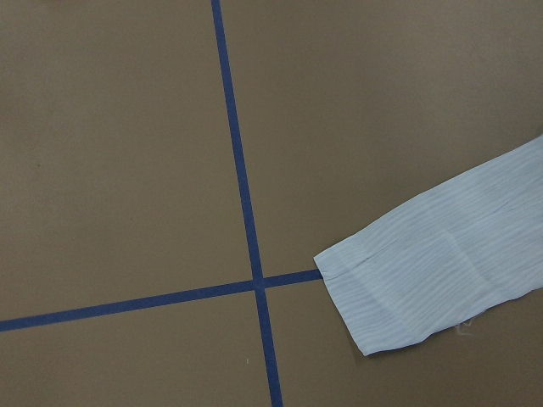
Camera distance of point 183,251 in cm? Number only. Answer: 38.5
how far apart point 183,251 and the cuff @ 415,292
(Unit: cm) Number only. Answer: 22.3
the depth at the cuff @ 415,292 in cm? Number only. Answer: 36.8
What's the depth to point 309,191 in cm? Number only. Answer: 39.7
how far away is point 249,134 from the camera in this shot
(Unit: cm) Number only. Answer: 41.4
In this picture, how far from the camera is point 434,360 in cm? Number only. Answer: 35.6
